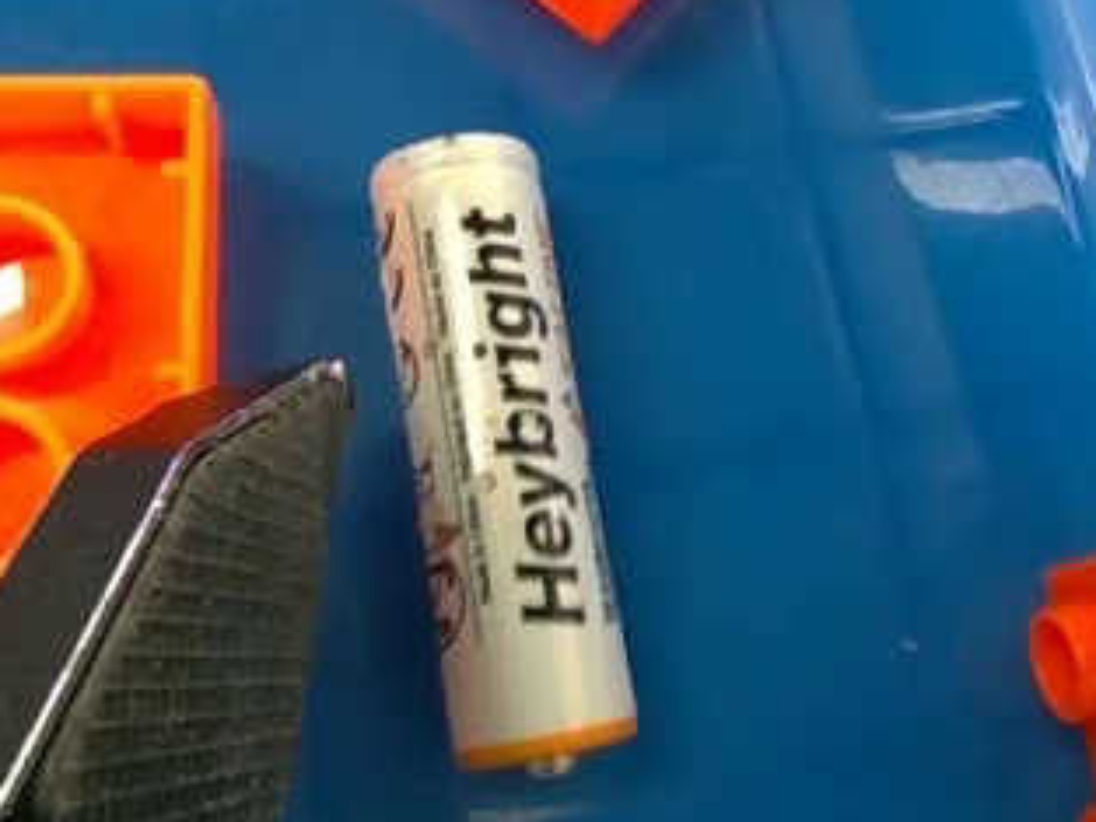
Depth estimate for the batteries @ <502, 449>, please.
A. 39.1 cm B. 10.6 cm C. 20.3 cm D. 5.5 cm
B
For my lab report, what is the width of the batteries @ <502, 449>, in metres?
0.014 m
